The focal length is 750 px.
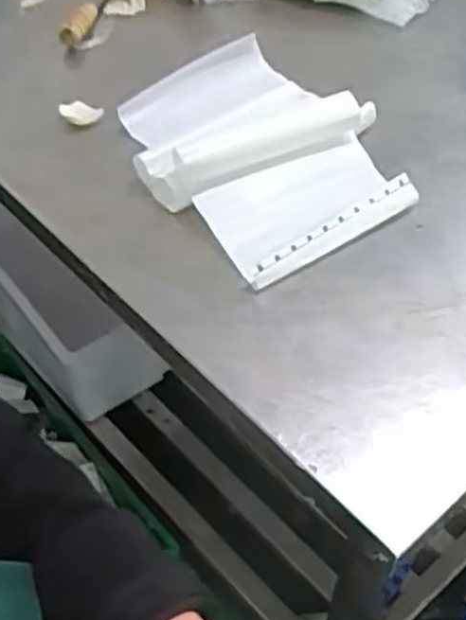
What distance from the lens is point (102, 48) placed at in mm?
1099

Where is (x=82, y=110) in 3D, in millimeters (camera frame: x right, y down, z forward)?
(-178, -237, 947)

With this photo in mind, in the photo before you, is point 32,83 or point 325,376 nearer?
point 325,376

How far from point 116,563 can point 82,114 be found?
0.706m

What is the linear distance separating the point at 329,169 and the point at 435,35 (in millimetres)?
316

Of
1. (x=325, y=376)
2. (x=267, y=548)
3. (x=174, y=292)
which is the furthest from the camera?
(x=267, y=548)

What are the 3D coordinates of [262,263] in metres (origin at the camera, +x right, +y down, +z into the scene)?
(0.030, -0.045, 0.749)

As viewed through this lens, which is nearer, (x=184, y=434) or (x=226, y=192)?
(x=226, y=192)

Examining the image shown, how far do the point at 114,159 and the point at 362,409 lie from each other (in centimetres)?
43.2

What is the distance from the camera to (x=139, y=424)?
4.704 feet

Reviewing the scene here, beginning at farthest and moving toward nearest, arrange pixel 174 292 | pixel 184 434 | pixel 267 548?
pixel 184 434, pixel 267 548, pixel 174 292

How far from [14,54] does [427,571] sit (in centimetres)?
98.9

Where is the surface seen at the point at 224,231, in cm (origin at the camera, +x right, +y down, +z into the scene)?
(-0.7, -8.0, 79.3)

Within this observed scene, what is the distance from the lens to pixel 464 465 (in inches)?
24.22

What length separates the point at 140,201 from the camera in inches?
33.35

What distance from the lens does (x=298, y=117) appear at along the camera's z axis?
2.761 feet

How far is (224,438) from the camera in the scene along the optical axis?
136.9 centimetres

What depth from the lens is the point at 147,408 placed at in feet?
4.688

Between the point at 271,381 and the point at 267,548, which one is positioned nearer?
the point at 271,381

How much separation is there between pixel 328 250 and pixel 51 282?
0.741 meters

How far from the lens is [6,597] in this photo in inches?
10.52

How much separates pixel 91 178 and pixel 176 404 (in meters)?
0.626

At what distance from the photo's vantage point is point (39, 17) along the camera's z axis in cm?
113.4
